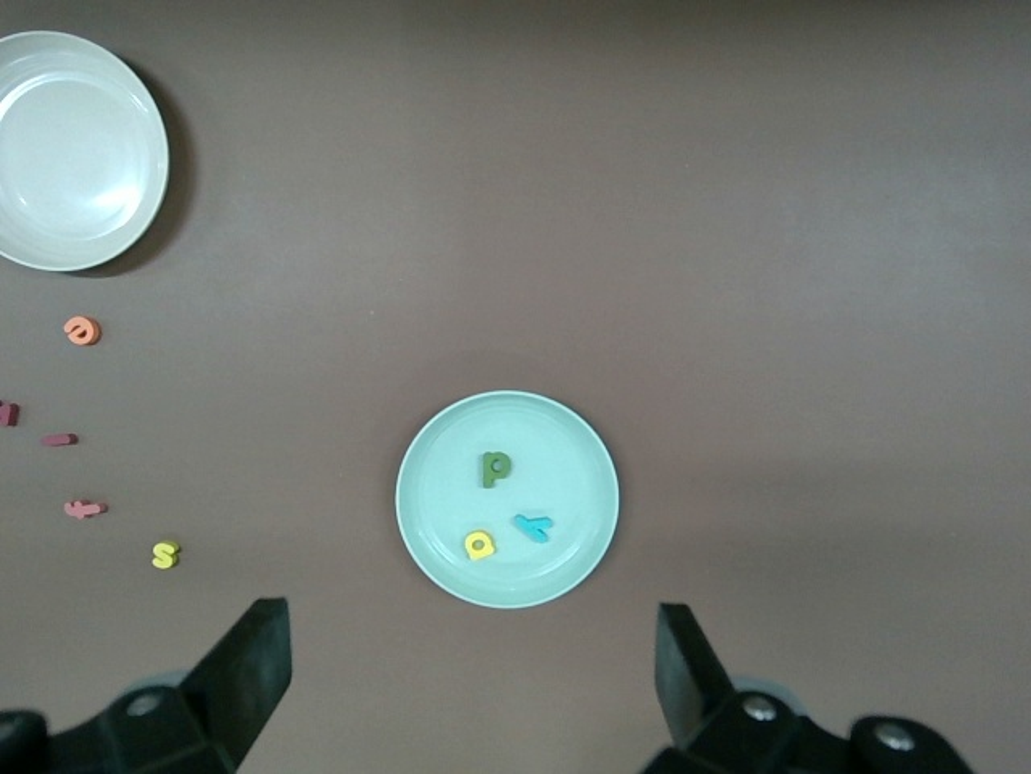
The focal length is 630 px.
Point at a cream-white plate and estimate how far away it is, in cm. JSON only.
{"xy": [84, 141], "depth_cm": 55.5}
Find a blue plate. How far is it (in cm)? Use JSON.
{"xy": [506, 479], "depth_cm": 57.2}
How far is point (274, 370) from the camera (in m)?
0.573
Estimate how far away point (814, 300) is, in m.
0.557
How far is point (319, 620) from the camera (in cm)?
59.5
